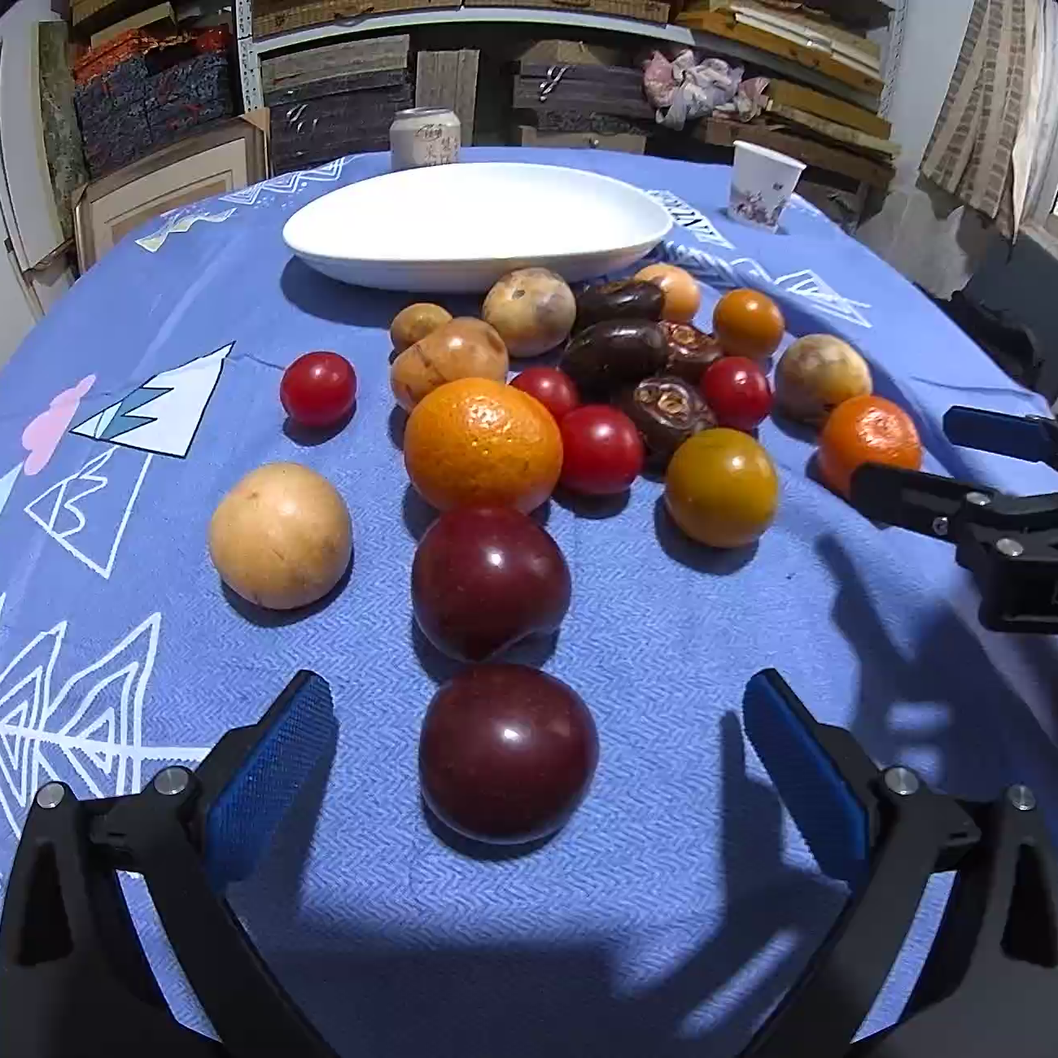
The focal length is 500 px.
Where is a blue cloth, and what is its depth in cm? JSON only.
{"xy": [666, 652], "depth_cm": 13.6}
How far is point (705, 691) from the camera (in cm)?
12.9
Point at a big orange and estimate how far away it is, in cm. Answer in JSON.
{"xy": [483, 444], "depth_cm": 13.0}
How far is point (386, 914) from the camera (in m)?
0.090
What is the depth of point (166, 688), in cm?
11.7
